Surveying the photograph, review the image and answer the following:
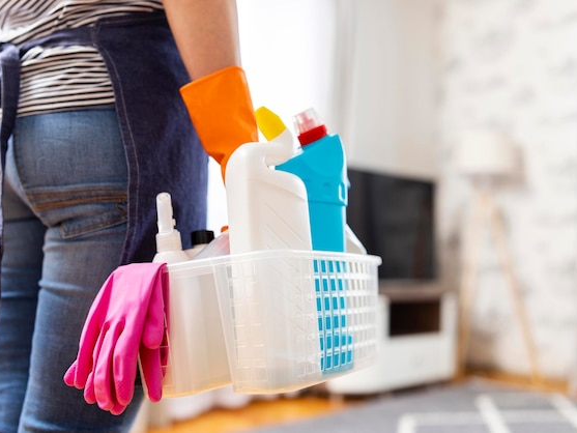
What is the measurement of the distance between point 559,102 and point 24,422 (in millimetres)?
3293

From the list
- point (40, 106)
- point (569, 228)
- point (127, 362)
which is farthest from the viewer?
point (569, 228)

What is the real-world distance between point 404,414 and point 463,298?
119 cm

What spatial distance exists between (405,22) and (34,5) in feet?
11.0

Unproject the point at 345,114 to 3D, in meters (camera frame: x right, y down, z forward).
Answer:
(0.29, -0.52, 3.10)

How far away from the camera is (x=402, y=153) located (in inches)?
146

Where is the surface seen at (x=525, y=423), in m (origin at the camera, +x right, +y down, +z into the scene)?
(0.88, 0.77, 2.26)

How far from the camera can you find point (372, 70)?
3.52 m

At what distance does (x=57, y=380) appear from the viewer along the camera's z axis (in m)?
0.62

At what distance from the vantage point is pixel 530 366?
3283 mm

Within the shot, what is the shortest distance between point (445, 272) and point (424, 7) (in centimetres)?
168

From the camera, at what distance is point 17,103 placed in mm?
662

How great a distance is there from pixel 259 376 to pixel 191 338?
0.08m

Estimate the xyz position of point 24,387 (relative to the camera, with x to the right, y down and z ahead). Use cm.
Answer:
(-32, 21, 73)

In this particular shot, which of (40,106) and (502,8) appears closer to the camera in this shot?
(40,106)

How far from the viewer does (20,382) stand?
2.40 feet

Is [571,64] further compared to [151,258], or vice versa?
[571,64]

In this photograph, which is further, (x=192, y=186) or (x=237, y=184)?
(x=192, y=186)

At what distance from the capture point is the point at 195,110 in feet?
2.06

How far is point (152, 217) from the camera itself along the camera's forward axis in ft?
2.12

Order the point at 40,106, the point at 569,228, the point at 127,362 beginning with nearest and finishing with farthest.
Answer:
the point at 127,362 → the point at 40,106 → the point at 569,228

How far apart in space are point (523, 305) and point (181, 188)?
121 inches

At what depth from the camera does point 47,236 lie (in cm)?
66
